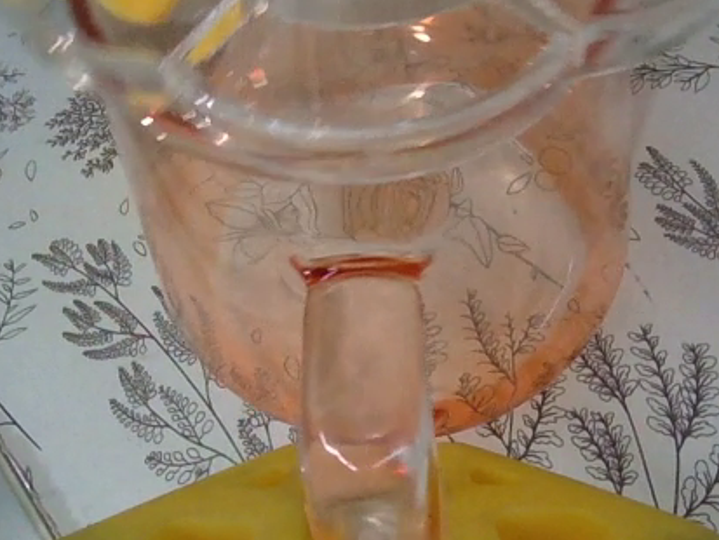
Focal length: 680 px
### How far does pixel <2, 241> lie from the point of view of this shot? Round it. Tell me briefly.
I'd say 20 cm.

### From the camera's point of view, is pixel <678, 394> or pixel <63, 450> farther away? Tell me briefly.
Farther: pixel <63, 450>

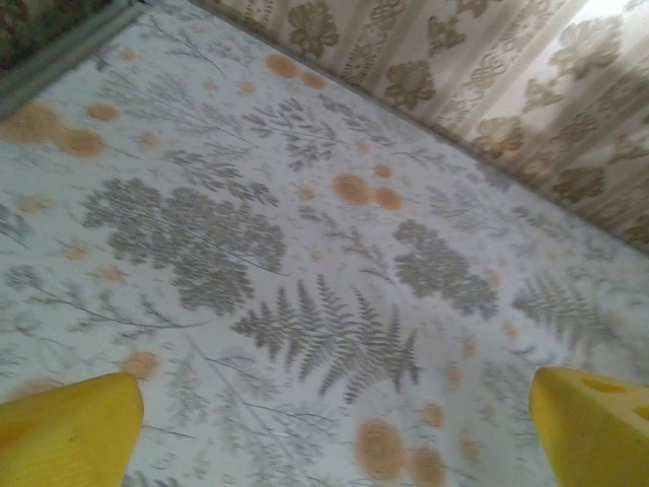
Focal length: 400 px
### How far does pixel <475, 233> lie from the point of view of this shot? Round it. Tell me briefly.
I'd say 45 cm.

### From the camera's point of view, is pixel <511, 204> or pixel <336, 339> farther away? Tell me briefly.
Farther: pixel <511, 204>

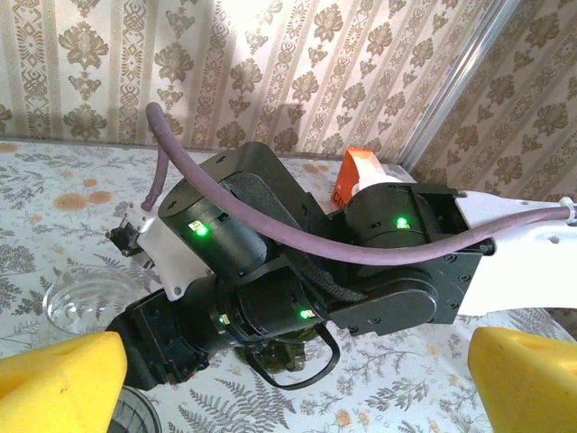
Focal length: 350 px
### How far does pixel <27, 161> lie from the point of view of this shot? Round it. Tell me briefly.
I'd say 55 cm.

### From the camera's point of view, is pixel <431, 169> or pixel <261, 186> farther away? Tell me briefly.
Farther: pixel <431, 169>

